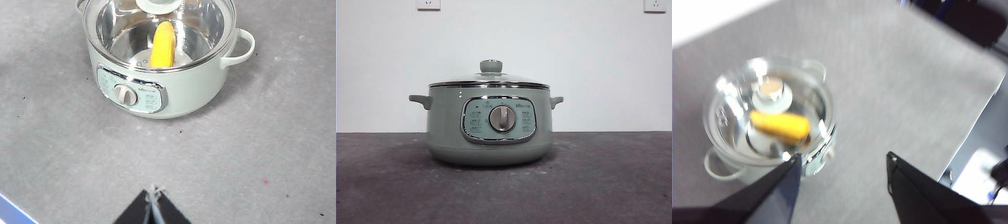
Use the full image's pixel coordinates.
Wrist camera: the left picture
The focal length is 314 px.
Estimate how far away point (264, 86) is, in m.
0.588
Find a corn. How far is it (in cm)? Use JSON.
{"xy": [164, 44], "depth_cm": 55.0}
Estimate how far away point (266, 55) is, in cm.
62.7
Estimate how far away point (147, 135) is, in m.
0.542
